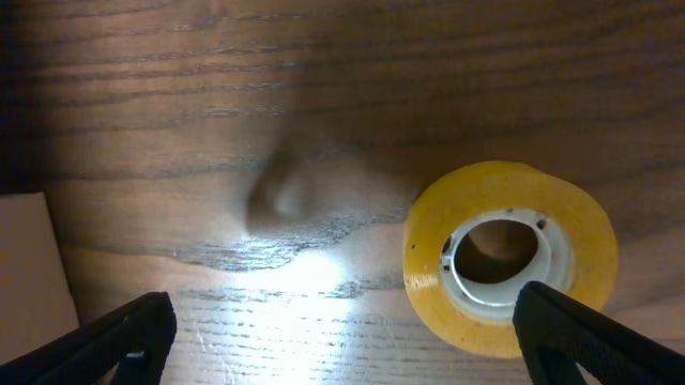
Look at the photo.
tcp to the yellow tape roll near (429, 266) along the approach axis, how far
0.9 cm
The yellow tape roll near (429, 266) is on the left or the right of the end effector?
Right
